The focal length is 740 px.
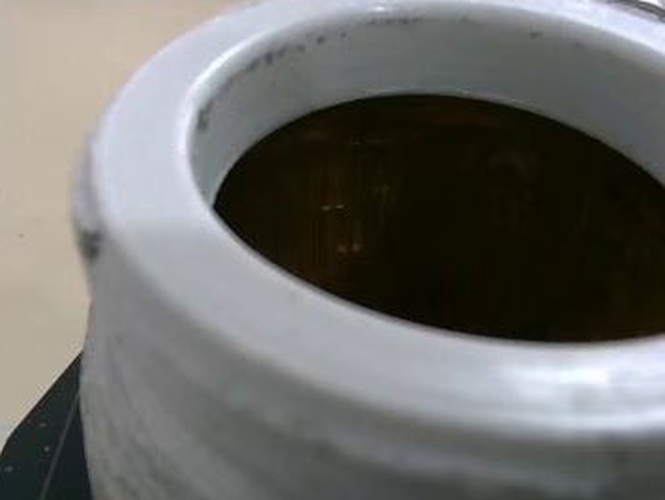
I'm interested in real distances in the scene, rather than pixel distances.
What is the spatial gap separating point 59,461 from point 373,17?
50mm

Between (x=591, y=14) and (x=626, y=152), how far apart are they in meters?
0.013

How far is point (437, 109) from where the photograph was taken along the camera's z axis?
70 mm

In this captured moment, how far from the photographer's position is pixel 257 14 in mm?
64

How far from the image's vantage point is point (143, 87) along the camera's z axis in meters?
0.061

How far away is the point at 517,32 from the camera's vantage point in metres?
0.064

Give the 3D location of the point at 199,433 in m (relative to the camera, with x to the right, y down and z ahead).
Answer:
(-0.010, 0.013, 0.054)

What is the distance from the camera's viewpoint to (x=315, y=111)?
0.226ft

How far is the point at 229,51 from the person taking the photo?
0.061 meters

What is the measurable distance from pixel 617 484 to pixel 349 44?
0.041m

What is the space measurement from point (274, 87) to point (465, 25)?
0.018 metres

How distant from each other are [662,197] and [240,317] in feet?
0.133

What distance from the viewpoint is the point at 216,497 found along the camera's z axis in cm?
5.5

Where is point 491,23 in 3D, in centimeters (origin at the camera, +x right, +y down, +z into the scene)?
(1.4, -2.0, 6.4)

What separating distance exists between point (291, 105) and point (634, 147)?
31mm

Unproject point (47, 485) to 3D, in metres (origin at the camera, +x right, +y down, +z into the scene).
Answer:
(-0.026, 0.021, 0.066)

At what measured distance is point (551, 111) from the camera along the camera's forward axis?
68 millimetres

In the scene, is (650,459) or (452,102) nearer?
(650,459)

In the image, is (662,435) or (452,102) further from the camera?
(452,102)

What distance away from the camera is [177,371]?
2.11 inches

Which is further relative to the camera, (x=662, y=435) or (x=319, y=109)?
(x=319, y=109)
